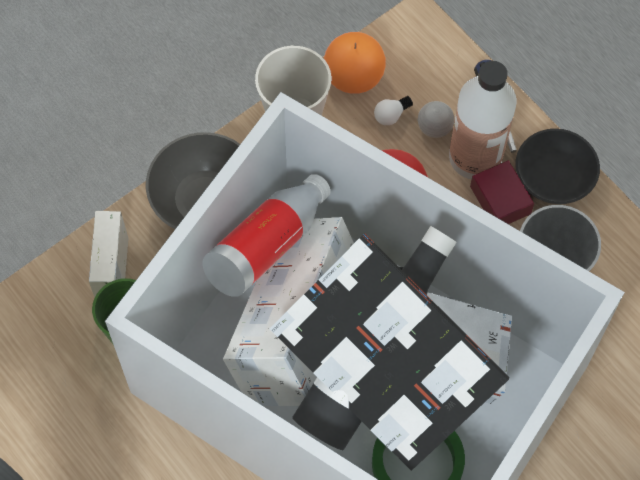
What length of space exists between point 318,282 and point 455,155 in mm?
356

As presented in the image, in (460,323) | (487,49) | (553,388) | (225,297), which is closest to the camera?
(553,388)

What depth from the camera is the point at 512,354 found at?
1665 millimetres

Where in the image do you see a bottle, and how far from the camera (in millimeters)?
[264,236], 1525 millimeters

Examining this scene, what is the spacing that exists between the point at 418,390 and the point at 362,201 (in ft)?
0.860

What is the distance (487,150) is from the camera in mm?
1686

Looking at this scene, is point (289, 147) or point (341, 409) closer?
point (341, 409)

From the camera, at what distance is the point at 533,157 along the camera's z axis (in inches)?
69.23

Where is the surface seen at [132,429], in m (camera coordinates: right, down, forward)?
(-0.202, 0.204, 1.632)

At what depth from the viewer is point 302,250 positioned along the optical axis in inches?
62.10

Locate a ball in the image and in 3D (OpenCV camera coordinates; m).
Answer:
[436,119], at (0.134, -0.138, 1.740)

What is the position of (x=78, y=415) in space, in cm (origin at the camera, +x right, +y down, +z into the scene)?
(-26.1, 19.0, 163.8)

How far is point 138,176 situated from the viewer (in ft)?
8.083

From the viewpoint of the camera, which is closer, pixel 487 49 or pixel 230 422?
pixel 230 422

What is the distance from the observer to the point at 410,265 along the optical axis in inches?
57.88

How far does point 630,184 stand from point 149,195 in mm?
1032

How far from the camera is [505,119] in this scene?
5.359 feet

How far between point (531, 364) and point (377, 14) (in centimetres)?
107.4

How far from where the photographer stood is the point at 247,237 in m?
1.518
